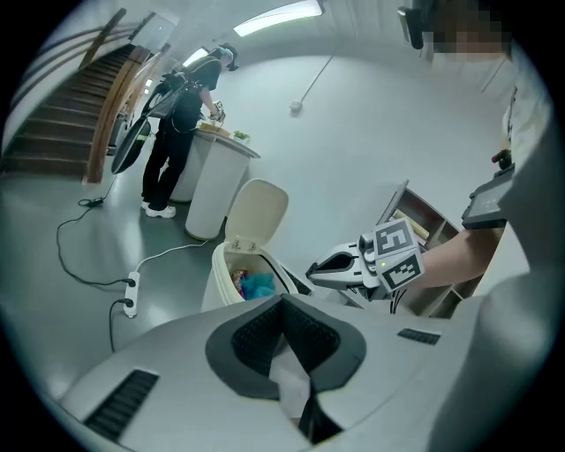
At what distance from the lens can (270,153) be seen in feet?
3.84

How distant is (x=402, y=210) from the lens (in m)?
0.70

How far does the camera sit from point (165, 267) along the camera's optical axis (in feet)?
2.01

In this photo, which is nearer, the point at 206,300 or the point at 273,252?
the point at 206,300

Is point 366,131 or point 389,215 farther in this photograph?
point 366,131

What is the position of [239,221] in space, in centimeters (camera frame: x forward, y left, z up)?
(43.8, 15.3, 1.5)

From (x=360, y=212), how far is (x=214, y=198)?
42.37 inches

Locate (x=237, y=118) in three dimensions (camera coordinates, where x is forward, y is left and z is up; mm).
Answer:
(1388, 612, 1377)

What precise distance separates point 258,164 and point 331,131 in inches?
29.01

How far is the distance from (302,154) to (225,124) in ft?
4.39

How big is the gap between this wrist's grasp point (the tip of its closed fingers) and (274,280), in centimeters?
37.1

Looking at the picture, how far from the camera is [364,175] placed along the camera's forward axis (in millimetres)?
832

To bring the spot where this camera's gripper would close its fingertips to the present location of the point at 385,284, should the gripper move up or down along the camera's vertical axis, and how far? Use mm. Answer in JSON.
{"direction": "down", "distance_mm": 34}

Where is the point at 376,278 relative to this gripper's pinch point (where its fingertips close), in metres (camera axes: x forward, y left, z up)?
(0.059, -0.130, -0.026)

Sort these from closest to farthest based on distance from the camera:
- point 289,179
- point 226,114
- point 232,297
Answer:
point 232,297, point 289,179, point 226,114

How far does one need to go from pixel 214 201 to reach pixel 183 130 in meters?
0.63

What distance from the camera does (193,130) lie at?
2.671 ft

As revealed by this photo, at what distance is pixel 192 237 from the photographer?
0.97 m

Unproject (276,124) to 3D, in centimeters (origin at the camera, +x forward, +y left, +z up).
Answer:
(113.4, 7.8, 101.2)

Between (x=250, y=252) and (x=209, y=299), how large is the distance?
22.5 cm

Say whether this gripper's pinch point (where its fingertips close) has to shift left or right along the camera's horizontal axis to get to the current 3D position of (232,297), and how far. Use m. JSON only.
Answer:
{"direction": "left", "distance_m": 0.127}

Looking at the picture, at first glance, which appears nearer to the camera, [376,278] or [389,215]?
[376,278]

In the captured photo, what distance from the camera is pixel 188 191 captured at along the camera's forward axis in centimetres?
130.1

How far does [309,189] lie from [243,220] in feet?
2.36

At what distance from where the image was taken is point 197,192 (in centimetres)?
89.8

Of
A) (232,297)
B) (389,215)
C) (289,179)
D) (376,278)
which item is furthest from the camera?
(289,179)

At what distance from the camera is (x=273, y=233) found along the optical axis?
20.74 inches
